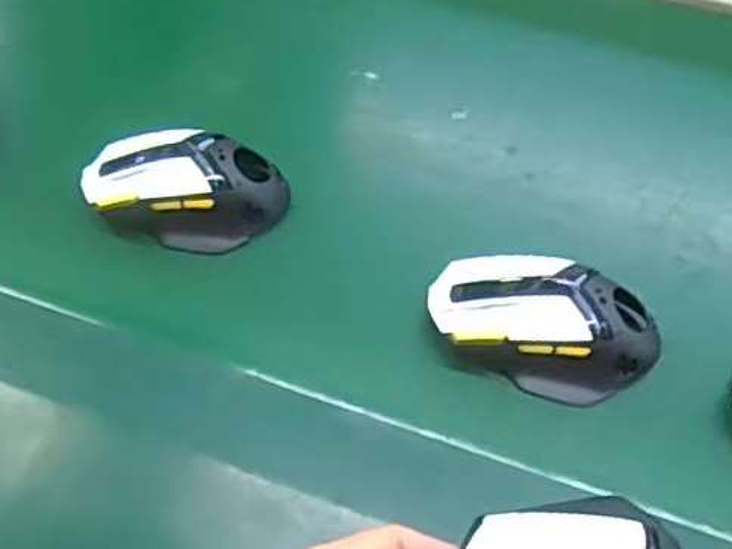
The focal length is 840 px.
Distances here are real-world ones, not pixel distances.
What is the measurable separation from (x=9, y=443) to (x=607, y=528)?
28.0 centimetres

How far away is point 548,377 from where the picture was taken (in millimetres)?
455

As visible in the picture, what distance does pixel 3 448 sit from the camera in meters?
0.401

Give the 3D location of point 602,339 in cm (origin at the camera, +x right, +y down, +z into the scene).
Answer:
(11.7, 3.4, 44.4)

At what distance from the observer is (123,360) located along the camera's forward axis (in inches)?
17.11

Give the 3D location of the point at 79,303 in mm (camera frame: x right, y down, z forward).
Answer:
(-160, 16, 455)

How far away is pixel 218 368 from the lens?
44.1 centimetres

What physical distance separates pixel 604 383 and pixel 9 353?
31.2 centimetres

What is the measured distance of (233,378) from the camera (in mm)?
440

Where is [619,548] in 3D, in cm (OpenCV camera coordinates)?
(9.4, 10.4, 32.9)

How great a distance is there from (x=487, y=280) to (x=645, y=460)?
0.120m

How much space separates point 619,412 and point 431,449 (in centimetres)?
9.8

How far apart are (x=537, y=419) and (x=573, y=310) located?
2.39 inches

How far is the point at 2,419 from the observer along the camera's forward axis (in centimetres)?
40.9

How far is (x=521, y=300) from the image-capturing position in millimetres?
438

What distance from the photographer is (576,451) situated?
445 millimetres

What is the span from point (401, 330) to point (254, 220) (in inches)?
4.20

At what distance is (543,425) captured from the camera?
1.477 feet
